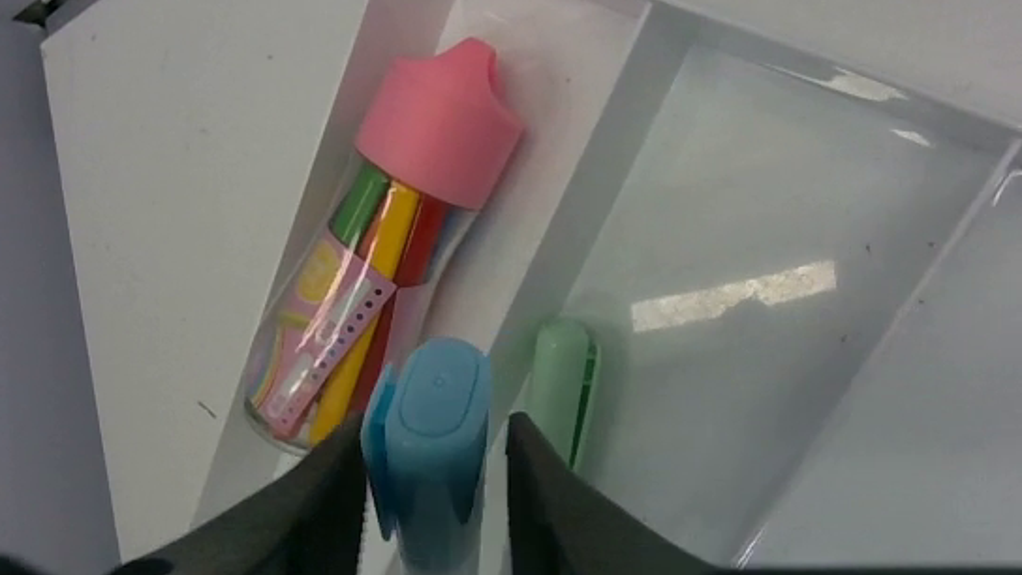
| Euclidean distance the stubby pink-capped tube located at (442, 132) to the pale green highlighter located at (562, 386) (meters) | 0.075 |
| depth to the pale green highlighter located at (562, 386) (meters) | 0.199 |
